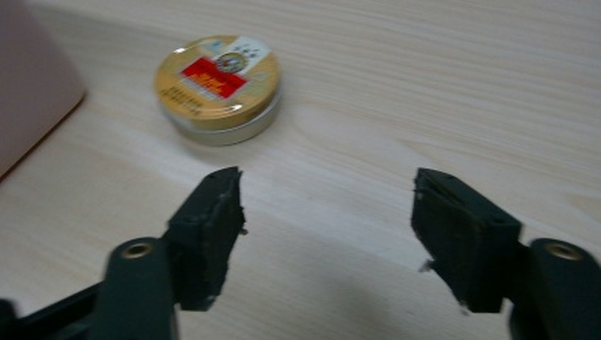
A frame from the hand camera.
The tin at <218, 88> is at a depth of 16.6cm.
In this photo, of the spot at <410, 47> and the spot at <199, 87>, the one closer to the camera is the spot at <199, 87>.
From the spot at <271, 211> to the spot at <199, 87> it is 7.8cm.
